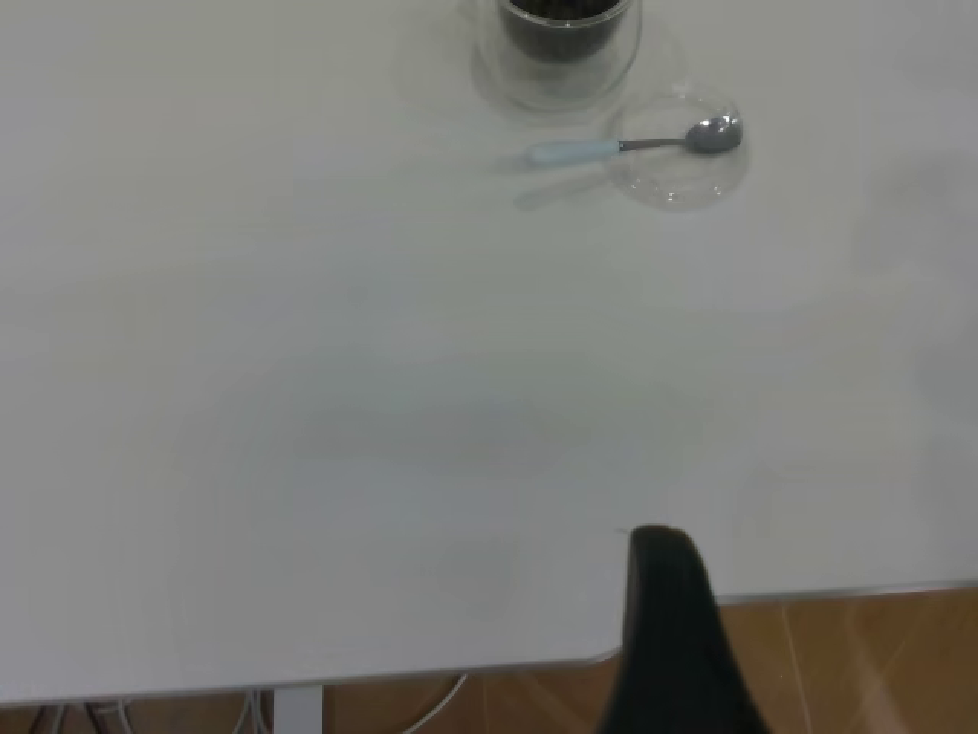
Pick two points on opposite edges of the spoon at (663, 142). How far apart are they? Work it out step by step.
True size ≈ 13.2 cm
Edges: (533, 163), (741, 131)
Apparent size = √((741 - 533)² + (163 - 131)²) = 210 px
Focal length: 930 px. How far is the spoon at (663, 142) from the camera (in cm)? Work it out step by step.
Depth = focal length · true size / apparent size = 930 · 13.2 / 210 = 58.5 cm
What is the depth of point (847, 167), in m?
0.579
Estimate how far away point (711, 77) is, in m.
0.607
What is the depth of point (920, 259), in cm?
55.1
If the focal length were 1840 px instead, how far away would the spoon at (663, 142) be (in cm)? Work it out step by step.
Depth = focal length · true size / apparent size = 1840 · 13.2 / 210 = 115.7 cm
